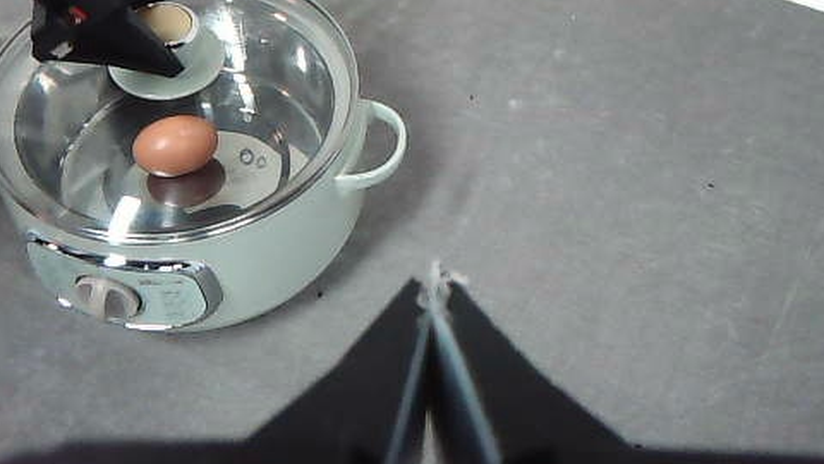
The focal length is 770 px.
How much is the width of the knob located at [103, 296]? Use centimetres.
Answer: 3.9
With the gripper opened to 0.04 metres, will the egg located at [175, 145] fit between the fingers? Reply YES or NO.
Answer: NO
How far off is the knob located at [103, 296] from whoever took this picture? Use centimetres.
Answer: 45.9
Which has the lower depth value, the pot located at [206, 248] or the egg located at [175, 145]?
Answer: pot
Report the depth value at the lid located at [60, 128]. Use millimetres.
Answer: 544
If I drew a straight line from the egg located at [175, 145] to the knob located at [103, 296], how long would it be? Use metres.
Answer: 0.127
